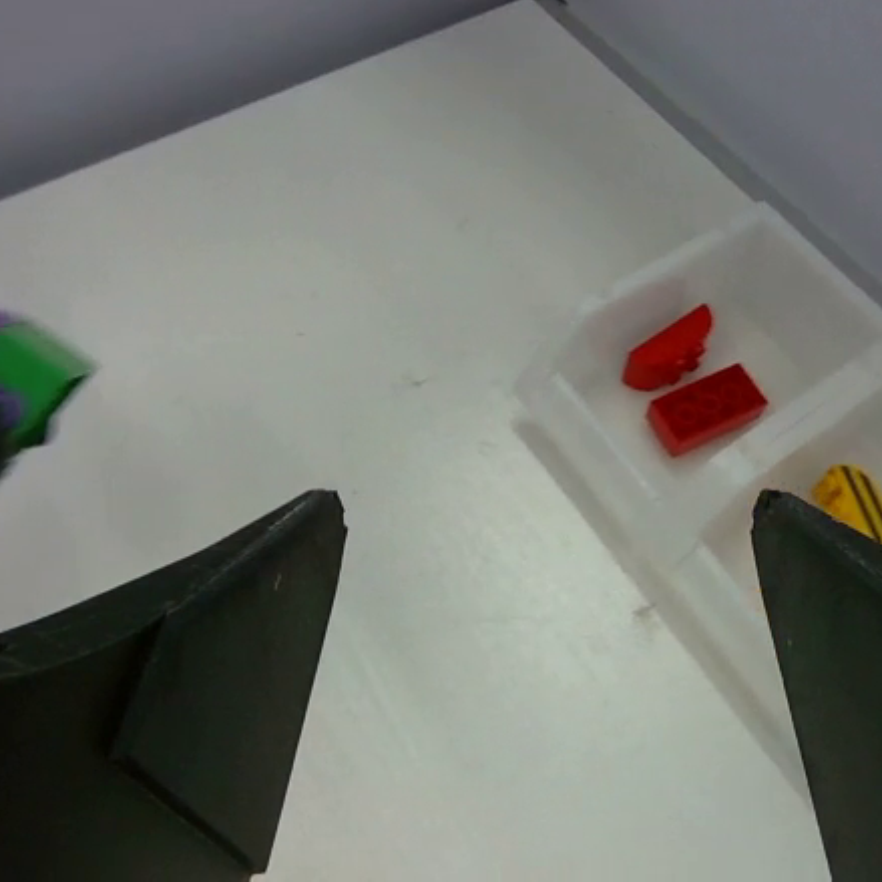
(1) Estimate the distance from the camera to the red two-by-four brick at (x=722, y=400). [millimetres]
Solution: 456
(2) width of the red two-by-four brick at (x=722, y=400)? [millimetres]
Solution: 34
